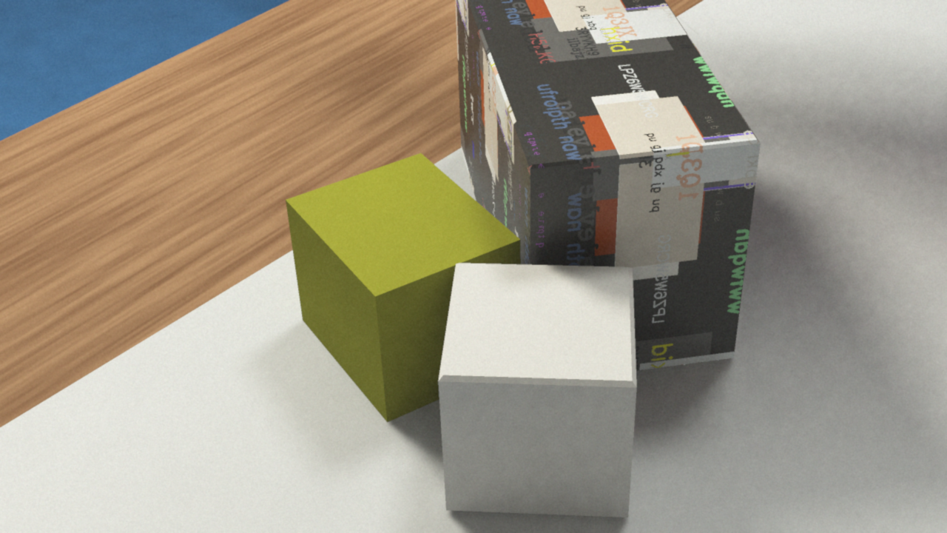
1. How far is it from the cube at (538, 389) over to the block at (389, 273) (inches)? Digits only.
2.4
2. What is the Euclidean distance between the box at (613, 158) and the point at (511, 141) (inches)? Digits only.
1.4
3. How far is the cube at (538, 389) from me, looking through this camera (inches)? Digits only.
12.1
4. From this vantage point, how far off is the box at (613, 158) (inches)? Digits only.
13.1
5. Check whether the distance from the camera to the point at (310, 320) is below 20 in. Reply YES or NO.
YES.
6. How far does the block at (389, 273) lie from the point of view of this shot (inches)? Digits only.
13.6
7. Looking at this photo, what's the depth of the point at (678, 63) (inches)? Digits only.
14.7
